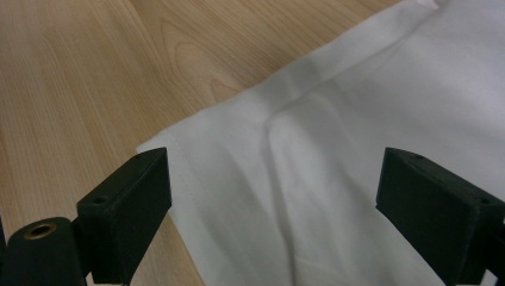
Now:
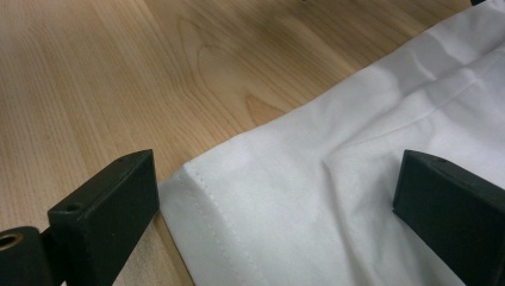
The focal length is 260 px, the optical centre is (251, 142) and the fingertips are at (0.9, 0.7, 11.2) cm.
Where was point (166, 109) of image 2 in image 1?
[150, 93]
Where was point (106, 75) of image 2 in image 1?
[104, 69]
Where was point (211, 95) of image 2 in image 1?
[184, 81]
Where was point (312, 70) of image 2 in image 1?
[266, 59]
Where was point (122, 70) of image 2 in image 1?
[116, 65]
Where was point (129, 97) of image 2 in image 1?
[122, 85]
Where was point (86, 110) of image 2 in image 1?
[89, 96]
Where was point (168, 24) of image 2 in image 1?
[153, 26]
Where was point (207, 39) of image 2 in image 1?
[183, 37]
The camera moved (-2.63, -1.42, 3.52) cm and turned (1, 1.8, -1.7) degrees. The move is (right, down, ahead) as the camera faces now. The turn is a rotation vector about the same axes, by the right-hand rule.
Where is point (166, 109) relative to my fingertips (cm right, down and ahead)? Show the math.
Same point in image 1: (150, 93)
Lens distortion: small
Corrected for the turn = (150, 93) rotated by (-1, -1.8, 1.7) degrees = (142, 94)
Parallax in x = 142 - 166 = -24 px
Pixels from centre = 142 - 251 = -109 px
Depth = (focal length × move right - pixels from centre × move ahead) / parallax = (260 × (-2.63) - (-109) × 3.52) / (-24) = (-683.8 - (-383.68)) / (-24) = -300.12 / (-24) = 12.5 cm
Right of the camera = (x - centre x) × depth / focal length = (166 - 251) × 12.5 / 260 = -4.1 cm
Down from the camera = (y - centre y) × depth / focal length = (109 - 142) × 12.5 / 260 = -1.6 cm
Offset = (right, down, depth) - fingertips = (-4.1, -1.6, 12.5) - (0.9, 0.7, 11.2) = (-5.0, -2.3, 1.3) cm
Between the fingers? no
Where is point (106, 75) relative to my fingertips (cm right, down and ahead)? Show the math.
Same point in image 1: (104, 69)
Lens distortion: small
Corrected for the turn = (104, 69) rotated by (-1, -1.8, 1.7) degrees = (96, 68)
Parallax in x = 96 - 106 = -10 px
Pixels from centre = 96 - 251 = -155 px
Depth = (focal length × move right - pixels from centre × move ahead) / parallax = (260 × (-2.63) - (-155) × 3.52) / (-10) = (-683.8 - (-545.6)) / (-10) = -138.2 / (-10) = 13.8 cm
Right of the camera = (x - centre x) × depth / focal length = (106 - 251) × 13.8 / 260 = -7.7 cm
Down from the camera = (y - centre y) × depth / focal length = (75 - 142) × 13.8 / 260 = -3.6 cm
Offset = (right, down, depth) - fingertips = (-7.7, -3.6, 13.8) - (0.9, 0.7, 11.2) = (-8.6, -4.3, 2.6) cm
Between the fingers? no
